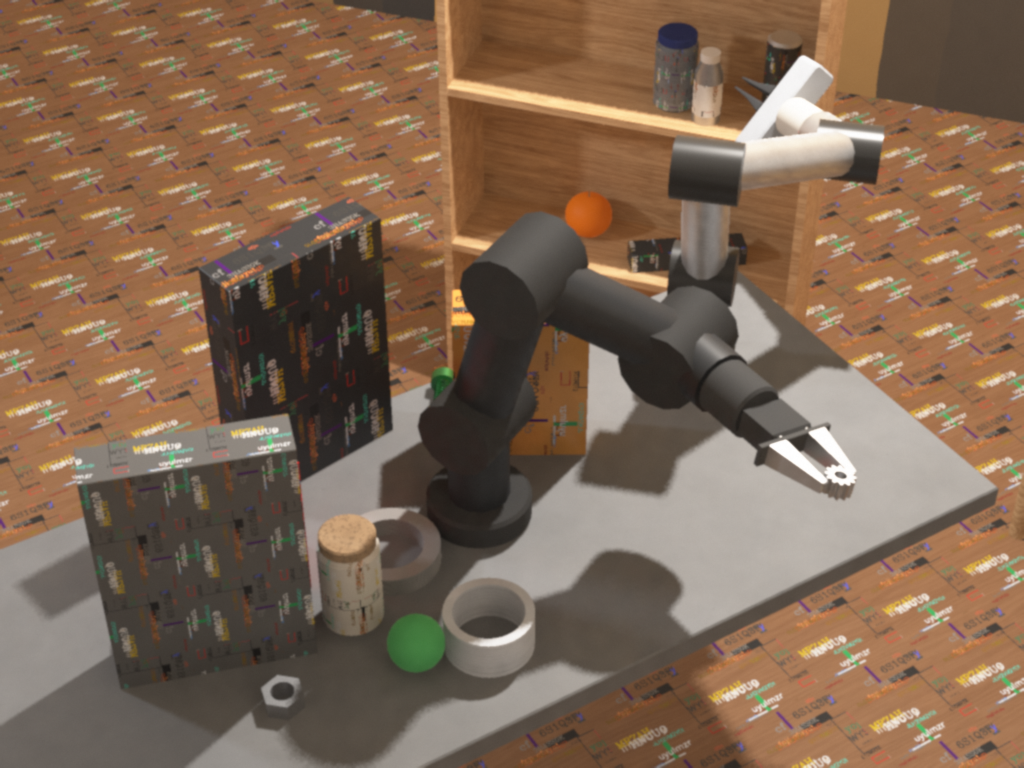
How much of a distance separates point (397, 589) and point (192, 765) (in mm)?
296

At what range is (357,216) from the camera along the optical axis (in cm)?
195.5

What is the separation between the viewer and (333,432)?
2.076m

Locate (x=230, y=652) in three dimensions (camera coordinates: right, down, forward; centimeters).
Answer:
(-28.7, 27.4, 184.8)

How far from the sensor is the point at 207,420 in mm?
3207

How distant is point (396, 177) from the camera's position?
3.800 metres

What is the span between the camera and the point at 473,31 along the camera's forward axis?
9.664 feet

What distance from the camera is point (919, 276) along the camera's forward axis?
3.530 metres

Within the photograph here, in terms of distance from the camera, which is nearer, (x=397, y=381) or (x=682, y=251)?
(x=682, y=251)

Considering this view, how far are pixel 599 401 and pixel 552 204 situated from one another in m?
1.025

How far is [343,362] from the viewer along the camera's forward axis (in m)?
2.028

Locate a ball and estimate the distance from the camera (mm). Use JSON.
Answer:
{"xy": [416, 643], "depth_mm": 1823}

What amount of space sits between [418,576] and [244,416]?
10.10 inches

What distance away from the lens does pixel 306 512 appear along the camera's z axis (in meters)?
2.042

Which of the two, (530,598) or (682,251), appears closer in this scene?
(530,598)

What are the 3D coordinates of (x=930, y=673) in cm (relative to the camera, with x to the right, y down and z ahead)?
(63.7, 44.1, 275.6)

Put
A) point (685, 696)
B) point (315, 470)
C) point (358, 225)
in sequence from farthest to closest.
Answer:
point (685, 696)
point (315, 470)
point (358, 225)

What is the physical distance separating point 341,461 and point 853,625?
1069mm
